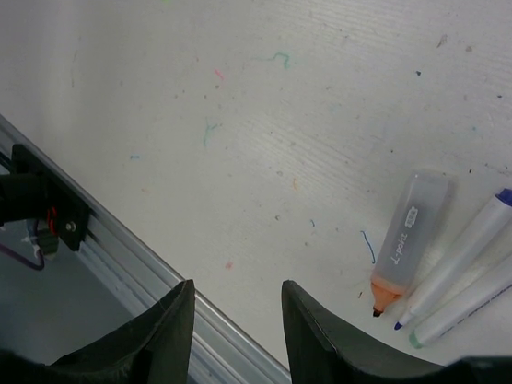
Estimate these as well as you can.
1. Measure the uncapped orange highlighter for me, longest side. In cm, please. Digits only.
9.8
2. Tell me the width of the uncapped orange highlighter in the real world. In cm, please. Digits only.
2.5
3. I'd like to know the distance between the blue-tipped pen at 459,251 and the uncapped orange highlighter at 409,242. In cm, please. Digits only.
2.8
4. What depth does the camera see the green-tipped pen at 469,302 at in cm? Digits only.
21.1
